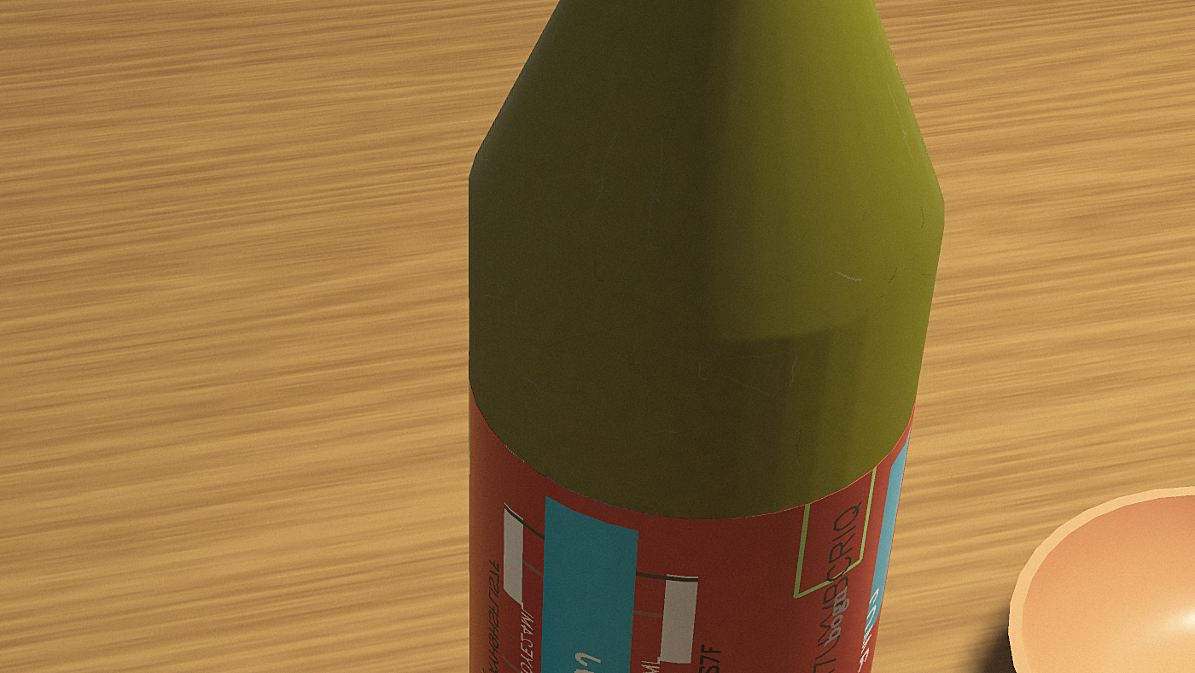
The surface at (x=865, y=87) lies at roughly 12.5 inches from the camera.
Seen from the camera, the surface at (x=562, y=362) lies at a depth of 13.0 inches.
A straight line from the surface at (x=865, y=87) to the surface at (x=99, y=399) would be 12.7 inches long.
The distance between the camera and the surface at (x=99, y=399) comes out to 23.0 inches.
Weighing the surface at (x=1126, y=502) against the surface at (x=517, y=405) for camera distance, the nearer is the surface at (x=517, y=405).
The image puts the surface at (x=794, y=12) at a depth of 12.1 inches.
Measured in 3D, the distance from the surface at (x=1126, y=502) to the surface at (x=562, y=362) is 9.5 inches.
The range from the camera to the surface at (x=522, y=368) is 13.3 inches.
